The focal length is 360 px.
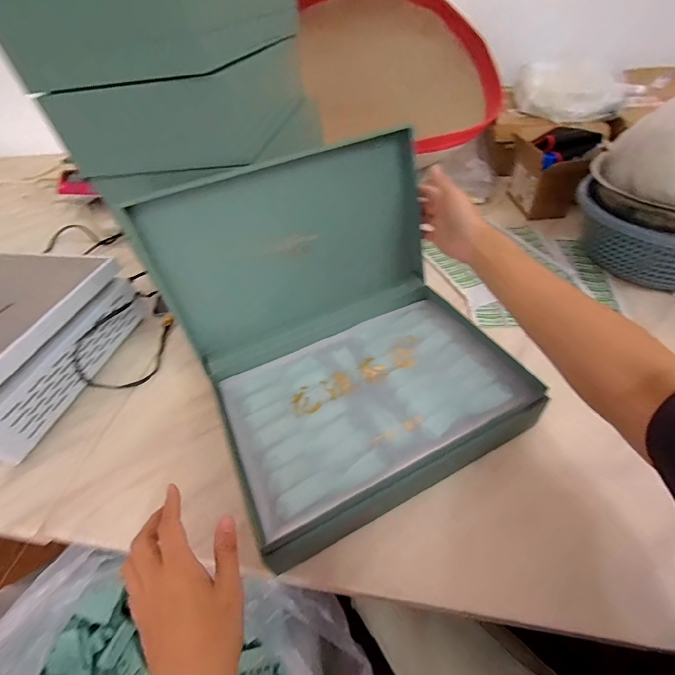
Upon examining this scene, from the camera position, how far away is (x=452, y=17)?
99.0cm

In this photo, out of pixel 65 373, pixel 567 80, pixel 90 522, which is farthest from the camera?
pixel 567 80

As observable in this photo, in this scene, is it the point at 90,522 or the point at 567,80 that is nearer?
the point at 90,522

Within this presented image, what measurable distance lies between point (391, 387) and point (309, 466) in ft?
0.459

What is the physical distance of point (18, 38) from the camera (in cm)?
37.7

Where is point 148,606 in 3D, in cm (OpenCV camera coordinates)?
(-13.9, 19.7, 26.0)

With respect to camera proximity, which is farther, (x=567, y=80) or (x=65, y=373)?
(x=567, y=80)

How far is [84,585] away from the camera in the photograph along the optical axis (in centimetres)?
44.6

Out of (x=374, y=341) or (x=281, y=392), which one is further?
(x=374, y=341)

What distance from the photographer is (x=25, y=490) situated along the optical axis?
0.480m

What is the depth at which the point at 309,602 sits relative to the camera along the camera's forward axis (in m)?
0.433

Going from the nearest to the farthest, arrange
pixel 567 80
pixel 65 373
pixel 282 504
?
pixel 282 504
pixel 65 373
pixel 567 80

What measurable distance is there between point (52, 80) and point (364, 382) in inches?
19.98

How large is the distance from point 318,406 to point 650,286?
2.041ft

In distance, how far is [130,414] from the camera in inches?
21.19

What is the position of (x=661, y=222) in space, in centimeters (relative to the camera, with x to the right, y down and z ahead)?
(49.7, -17.6, 54.4)

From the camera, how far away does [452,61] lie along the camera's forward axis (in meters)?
1.058

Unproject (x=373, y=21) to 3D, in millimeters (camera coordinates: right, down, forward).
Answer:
(109, -949, 1068)

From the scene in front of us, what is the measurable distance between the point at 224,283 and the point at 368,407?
0.800 feet

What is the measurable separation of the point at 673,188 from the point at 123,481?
2.679 ft

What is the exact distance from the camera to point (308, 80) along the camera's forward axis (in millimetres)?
1259

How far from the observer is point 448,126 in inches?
48.03

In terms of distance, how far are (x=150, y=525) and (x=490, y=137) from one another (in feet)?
3.610
